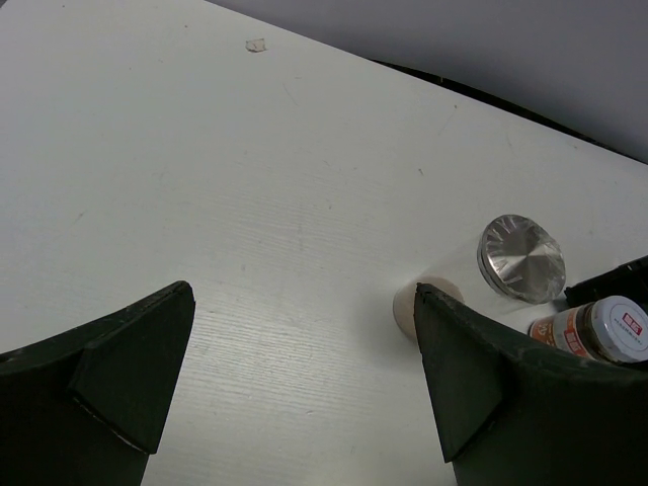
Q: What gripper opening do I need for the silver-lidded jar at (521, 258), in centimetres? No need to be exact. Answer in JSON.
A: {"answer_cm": 7}
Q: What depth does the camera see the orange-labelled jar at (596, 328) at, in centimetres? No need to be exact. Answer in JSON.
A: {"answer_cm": 36}
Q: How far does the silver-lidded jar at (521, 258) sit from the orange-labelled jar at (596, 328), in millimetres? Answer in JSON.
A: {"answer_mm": 154}
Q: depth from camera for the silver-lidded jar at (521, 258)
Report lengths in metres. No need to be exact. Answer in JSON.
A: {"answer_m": 0.28}
